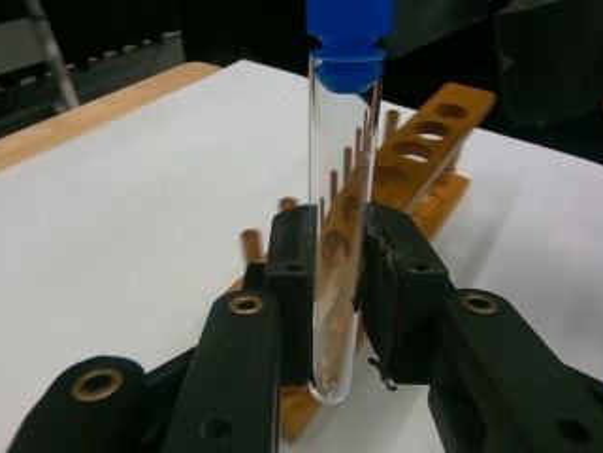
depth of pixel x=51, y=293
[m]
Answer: Approx. 0.257 m
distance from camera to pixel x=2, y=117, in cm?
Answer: Approx. 170.6 cm
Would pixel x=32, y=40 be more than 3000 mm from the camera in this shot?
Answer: No
